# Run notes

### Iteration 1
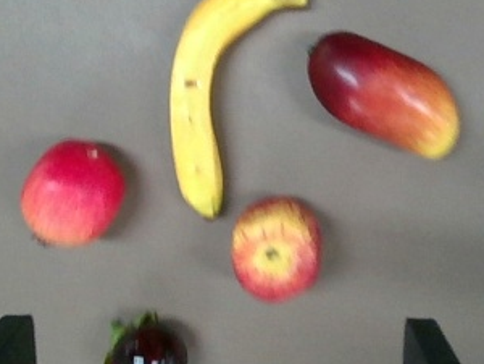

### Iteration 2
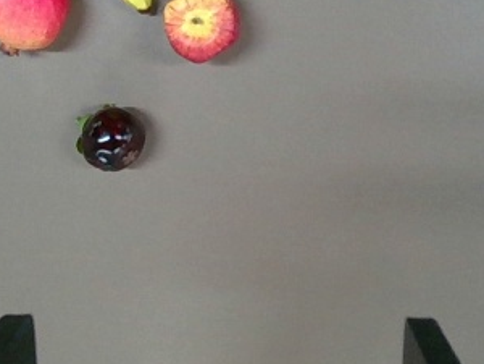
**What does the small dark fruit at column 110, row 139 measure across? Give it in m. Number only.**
0.060

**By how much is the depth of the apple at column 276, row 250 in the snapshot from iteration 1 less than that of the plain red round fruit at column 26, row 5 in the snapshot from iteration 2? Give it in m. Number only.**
0.106

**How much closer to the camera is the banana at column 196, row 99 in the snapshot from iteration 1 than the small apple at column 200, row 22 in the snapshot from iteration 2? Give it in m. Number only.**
0.071

